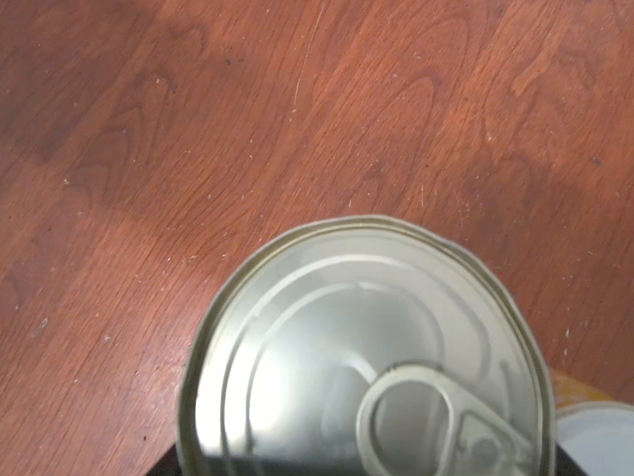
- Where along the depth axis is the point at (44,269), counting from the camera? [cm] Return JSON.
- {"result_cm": 22.0}
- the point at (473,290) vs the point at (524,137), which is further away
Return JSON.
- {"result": "point at (524,137)"}
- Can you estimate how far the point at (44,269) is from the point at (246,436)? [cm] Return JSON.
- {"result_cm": 19.8}
